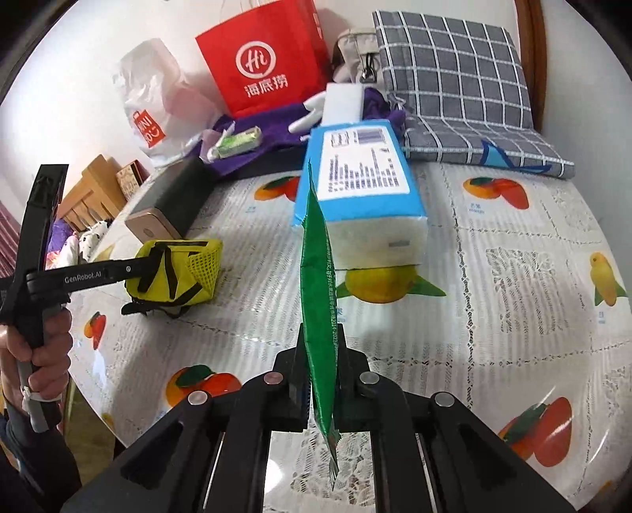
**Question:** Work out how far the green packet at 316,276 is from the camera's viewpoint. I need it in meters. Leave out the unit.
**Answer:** 0.084

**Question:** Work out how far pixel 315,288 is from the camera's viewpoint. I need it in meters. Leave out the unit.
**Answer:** 0.083

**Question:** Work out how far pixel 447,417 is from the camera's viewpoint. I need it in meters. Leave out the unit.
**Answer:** 0.056

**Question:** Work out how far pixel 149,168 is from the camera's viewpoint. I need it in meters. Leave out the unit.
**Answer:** 0.712

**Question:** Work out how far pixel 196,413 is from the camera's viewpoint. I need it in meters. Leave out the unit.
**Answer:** 0.057

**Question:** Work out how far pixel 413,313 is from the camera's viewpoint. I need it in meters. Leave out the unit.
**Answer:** 0.159

